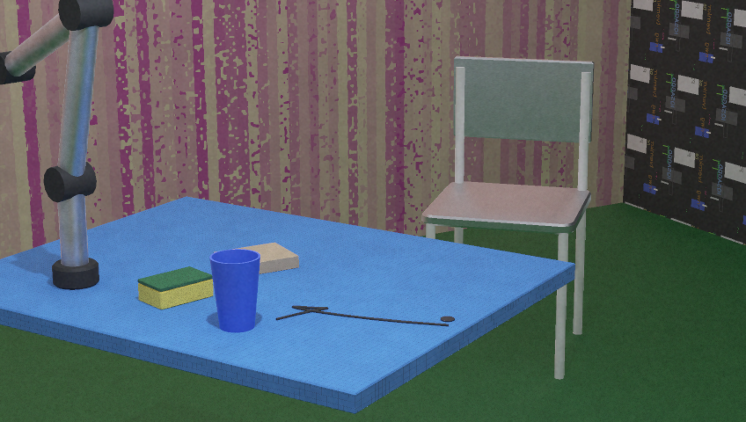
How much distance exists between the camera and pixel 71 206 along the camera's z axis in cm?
231.1

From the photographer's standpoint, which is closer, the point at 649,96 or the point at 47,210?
the point at 47,210

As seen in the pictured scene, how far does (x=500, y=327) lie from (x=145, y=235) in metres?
2.164

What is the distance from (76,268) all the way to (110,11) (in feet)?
1.366

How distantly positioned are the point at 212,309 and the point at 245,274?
0.153 m

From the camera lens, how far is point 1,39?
4.638 meters

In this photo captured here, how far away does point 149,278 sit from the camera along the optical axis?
2.276m

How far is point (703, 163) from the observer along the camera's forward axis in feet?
18.393

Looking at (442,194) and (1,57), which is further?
(442,194)

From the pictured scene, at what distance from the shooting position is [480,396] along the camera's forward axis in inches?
160.56

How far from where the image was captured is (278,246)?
8.156 ft

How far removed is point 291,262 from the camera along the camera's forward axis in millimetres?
2432

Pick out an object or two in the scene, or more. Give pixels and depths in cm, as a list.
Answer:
- sponge (175,287): 224.5 cm

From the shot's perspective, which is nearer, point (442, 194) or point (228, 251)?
point (228, 251)

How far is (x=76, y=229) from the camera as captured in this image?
7.619 ft

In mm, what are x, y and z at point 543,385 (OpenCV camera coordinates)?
(481, 493, 4150)

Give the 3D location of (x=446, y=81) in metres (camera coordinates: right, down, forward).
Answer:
(0.275, -0.486, 5.503)

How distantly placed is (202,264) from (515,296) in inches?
21.20
